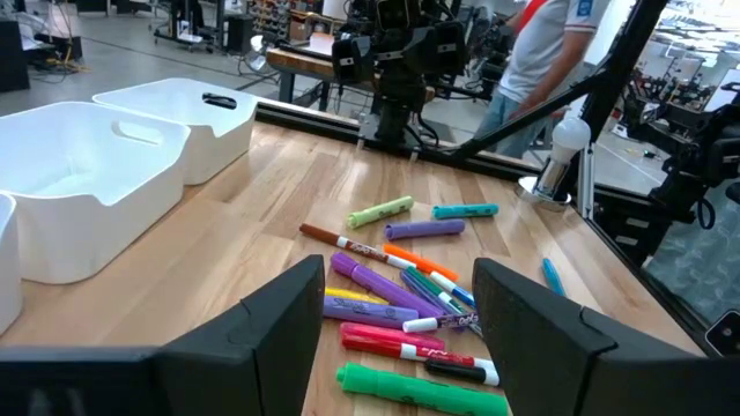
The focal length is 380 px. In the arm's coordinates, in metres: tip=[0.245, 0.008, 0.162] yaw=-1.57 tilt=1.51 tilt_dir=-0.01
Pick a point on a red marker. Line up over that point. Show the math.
Red marker: at (389, 348)
Where the gripper would land: below the picture
Error right in the picture ≈ 0.033 m
Error up in the picture ≈ 0.129 m
Picture right, in the arm's axes = (cos(yaw), sin(yaw)) = (cos(-1.57), sin(-1.57)) = (0.001, -1.000)
Picture up, in the arm's axes = (-sin(yaw), cos(yaw)) = (1.000, 0.001)
Move = error right × picture right + error up × picture up = 0.033 × (0.001, -1.000) + 0.129 × (1.000, 0.001) = (0.129, -0.033) m
Target = tip + move = (0.245, 0.008) + (0.129, -0.033) = (0.374, -0.025) m
Length of the move = √(0.129² + (-0.033)²) = 0.133 m
Lined up before the move (within 0.02 m)? 0.133 ≥ 0.02, so no
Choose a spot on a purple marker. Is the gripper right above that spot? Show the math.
Purple marker: at (348, 267)
Where the gripper would land: below the picture
Error right in the picture ≈ -0.006 m
Error up in the picture ≈ 0.222 m
Picture right, in the arm's axes = (cos(yaw), sin(yaw)) = (cos(-1.57), sin(-1.57)) = (0.001, -1.000)
Picture up, in the arm's axes = (-sin(yaw), cos(yaw)) = (1.000, 0.001)
Move = error right × picture right + error up × picture up = -0.006 × (0.001, -1.000) + 0.222 × (1.000, 0.001) = (0.222, 0.006) m
Target = tip + move = (0.245, 0.008) + (0.222, 0.006) = (0.467, 0.014) m
Length of the move = √(0.222² + 0.006²) = 0.222 m
Lined up (within 0.02 m)? 0.222 ≥ 0.02, so no
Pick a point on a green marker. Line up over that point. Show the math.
Green marker: at (401, 203)
Where the gripper would land: below the picture
Error right in the picture ≈ 0.056 m
Error up in the picture ≈ 0.386 m
Picture right, in the arm's axes = (cos(yaw), sin(yaw)) = (cos(-1.57), sin(-1.57)) = (0.001, -1.000)
Picture up, in the arm's axes = (-sin(yaw), cos(yaw)) = (1.000, 0.001)
Move = error right × picture right + error up × picture up = 0.056 × (0.001, -1.000) + 0.386 × (1.000, 0.001) = (0.386, -0.056) m
Target = tip + move = (0.245, 0.008) + (0.386, -0.056) = (0.631, -0.048) m
Length of the move = √(0.386² + (-0.056)²) = 0.390 m
Lined up before the move (within 0.02 m)? 0.390 ≥ 0.02, so no
